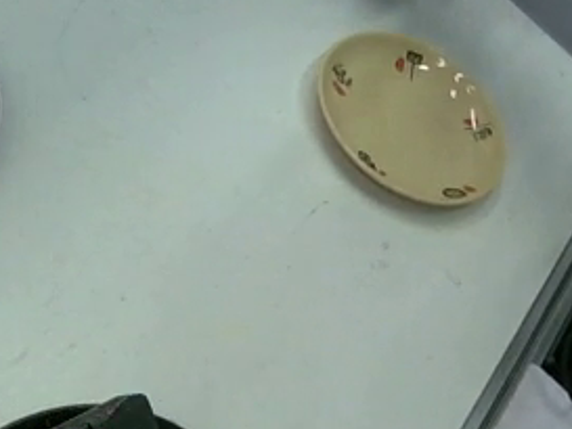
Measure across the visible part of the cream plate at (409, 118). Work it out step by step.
Real size ≈ 15.1 cm
Edge pixels: (330, 53), (494, 186)
Size in the image = √((494 − 330)² + (186 − 53)²) = 211 px
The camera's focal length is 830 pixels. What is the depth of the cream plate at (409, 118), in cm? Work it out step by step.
Depth = focal length × real size ÷ size in the image = 830 × 15.1 ÷ 211 = 59.4 cm
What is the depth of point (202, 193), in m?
0.490
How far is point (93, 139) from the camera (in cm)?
47.1
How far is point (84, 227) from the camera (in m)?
0.445
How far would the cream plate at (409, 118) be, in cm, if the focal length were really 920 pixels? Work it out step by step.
Depth = focal length × real size ÷ size in the image = 920 × 15.1 ÷ 211 = 65.8 cm
